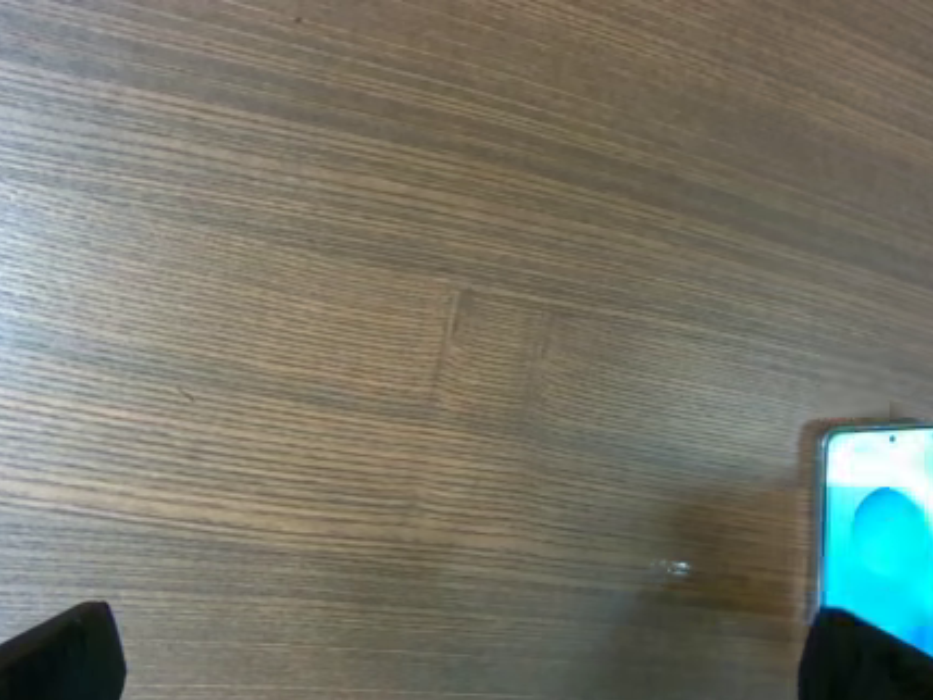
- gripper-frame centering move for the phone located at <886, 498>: Right by 18.3 centimetres; down by 10.6 centimetres.
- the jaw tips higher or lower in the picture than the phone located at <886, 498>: Lower.
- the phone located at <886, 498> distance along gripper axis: 18.8 centimetres.
